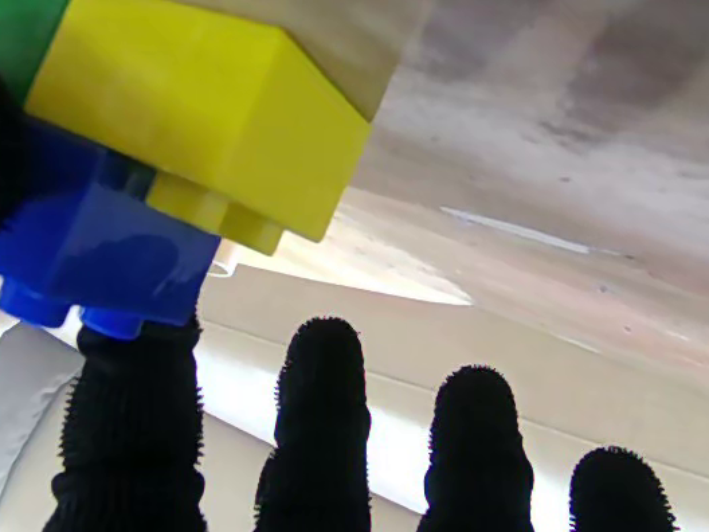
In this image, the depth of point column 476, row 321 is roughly 50.3 centimetres.
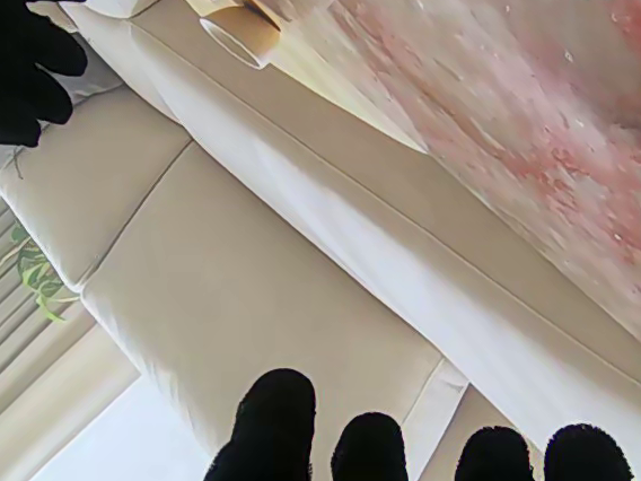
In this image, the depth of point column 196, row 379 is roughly 59.7 centimetres.
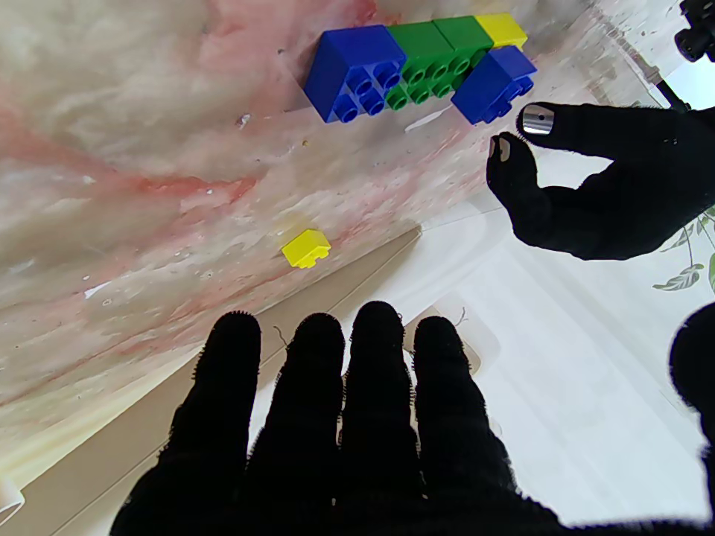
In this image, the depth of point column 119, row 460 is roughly 46.1 centimetres.
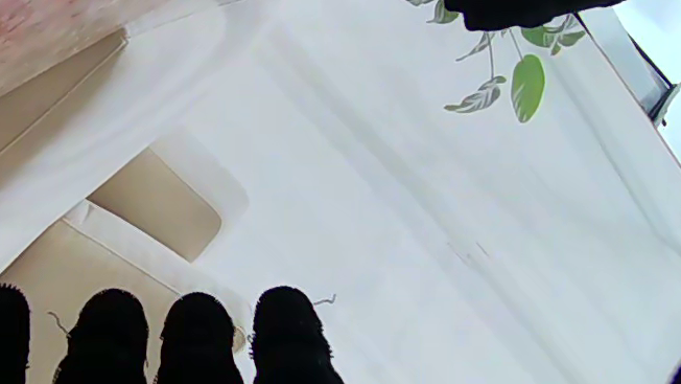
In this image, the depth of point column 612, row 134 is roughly 107.3 centimetres.
